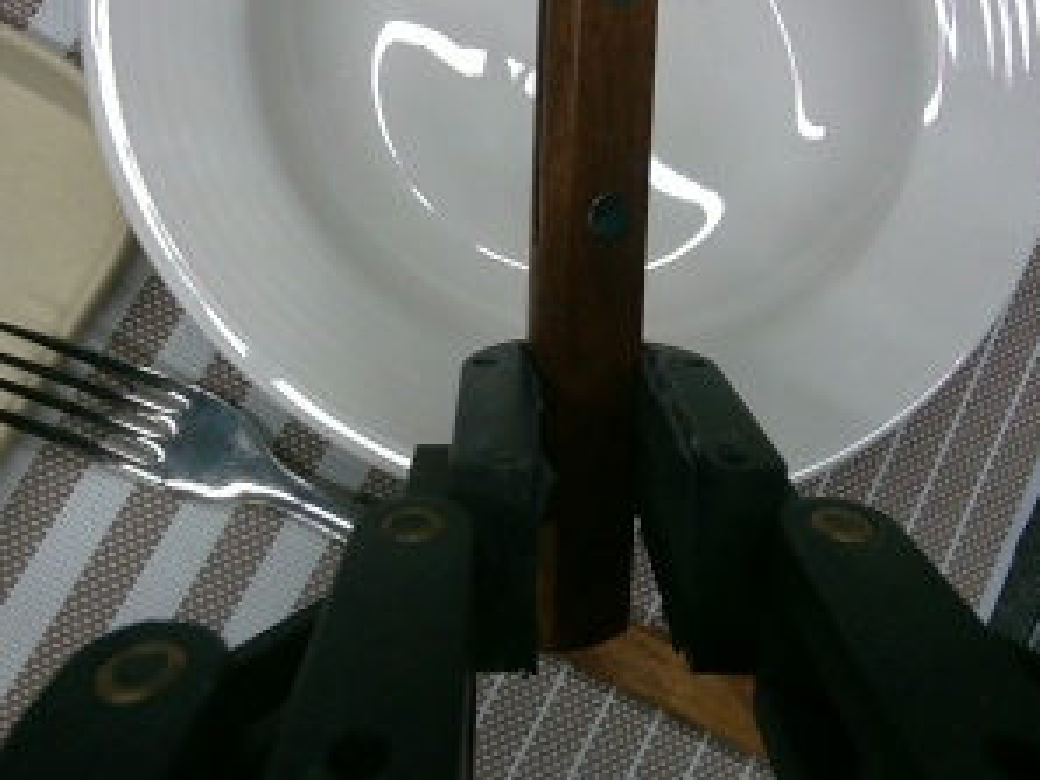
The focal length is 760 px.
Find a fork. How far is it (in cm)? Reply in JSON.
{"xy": [169, 431], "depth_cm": 17.3}
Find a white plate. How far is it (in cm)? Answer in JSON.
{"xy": [313, 68], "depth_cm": 17.2}
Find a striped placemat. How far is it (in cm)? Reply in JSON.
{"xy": [82, 557], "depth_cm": 17.0}
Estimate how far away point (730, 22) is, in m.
0.189
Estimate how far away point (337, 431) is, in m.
0.145
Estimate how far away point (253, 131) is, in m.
0.157
